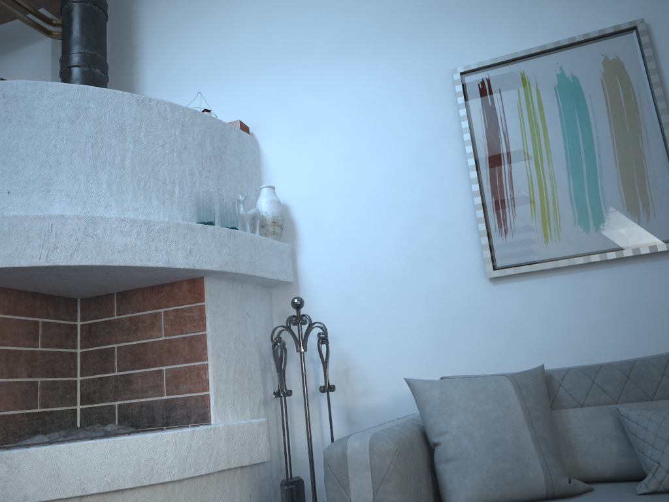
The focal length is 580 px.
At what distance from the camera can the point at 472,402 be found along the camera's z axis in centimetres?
201

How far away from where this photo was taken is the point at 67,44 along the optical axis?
3.62 meters

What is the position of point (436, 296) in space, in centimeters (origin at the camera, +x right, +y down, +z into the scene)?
(53, 24, 304)

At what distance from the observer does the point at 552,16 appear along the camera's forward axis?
312 cm

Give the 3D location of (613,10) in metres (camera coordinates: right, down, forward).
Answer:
(1.45, -1.25, 3.01)

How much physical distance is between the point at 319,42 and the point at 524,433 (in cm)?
262

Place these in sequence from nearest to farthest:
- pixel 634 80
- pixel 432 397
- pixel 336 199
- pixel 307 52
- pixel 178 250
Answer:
pixel 432 397 < pixel 178 250 < pixel 634 80 < pixel 336 199 < pixel 307 52

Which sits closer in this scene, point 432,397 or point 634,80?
point 432,397

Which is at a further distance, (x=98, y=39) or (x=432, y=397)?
(x=98, y=39)

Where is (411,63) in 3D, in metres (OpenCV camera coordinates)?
(0.44, -1.09, 3.35)

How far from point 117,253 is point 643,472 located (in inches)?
86.8

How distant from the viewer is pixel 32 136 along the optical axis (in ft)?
8.74

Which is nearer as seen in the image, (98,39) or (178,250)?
(178,250)

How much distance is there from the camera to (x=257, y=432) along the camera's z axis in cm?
278

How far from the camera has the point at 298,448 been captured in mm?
3140

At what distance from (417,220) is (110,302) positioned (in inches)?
66.6

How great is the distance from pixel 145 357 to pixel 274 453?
33.0 inches

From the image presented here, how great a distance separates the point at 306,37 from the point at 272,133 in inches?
25.5

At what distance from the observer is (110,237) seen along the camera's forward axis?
253 cm

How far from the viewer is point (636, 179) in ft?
9.16

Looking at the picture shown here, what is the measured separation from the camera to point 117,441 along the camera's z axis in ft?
7.70

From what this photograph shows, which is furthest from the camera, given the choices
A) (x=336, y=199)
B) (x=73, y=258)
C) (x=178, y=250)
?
(x=336, y=199)

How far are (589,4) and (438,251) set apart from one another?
1530 millimetres
